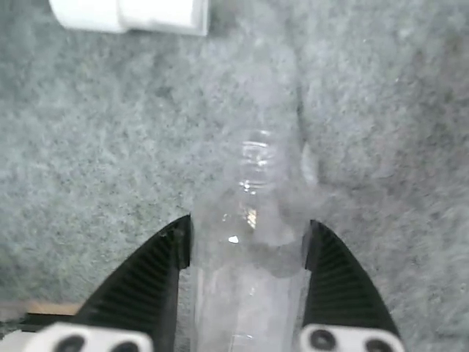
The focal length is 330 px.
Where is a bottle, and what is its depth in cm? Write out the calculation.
Location: (251, 223)
Edge pixels: (193, 239), (302, 243)
Apparent size = √((302 - 193)² + (243 - 239)²) = 109 px
Actual size ≈ 4.2 cm
Distance from the camera = focal length × actual size / apparent size = 330 × 4.2 / 109 = 12.7 cm
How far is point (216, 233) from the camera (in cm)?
12.8
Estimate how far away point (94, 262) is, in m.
0.15
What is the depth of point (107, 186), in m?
0.14
